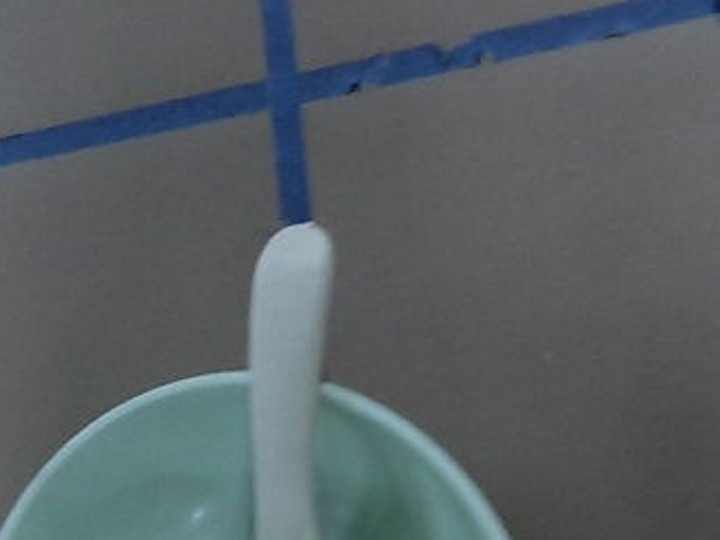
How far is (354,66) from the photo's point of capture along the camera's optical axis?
30.4cm

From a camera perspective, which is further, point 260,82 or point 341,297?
point 260,82

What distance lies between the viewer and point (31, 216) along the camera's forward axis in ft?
1.07

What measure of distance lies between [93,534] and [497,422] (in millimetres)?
108

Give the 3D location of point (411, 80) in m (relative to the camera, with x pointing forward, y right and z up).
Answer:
(0.297, 0.015, 0.054)

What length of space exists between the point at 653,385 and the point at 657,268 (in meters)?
0.03

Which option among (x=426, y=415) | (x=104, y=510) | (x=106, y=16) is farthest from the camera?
(x=106, y=16)

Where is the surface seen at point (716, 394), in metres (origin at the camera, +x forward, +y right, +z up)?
(0.253, 0.090, -0.031)

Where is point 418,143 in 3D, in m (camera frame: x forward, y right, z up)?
(0.292, 0.017, 0.036)

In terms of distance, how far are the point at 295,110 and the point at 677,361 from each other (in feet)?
0.43

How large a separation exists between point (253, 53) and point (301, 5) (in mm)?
20

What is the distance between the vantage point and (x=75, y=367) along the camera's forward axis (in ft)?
1.01

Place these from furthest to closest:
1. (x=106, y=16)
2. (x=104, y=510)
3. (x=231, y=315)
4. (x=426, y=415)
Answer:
(x=106, y=16), (x=231, y=315), (x=426, y=415), (x=104, y=510)

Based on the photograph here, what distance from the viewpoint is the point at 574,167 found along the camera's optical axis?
0.910 ft

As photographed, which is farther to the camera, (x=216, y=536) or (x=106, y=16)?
(x=106, y=16)

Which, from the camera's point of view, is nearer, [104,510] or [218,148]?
[104,510]

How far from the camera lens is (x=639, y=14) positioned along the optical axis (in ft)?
0.92

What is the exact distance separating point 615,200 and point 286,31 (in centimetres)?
11.3

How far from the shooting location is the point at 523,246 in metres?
0.28

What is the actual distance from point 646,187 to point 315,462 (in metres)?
0.11

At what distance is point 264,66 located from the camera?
0.31 metres

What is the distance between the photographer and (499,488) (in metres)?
0.26

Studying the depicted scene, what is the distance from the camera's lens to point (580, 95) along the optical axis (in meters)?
0.28
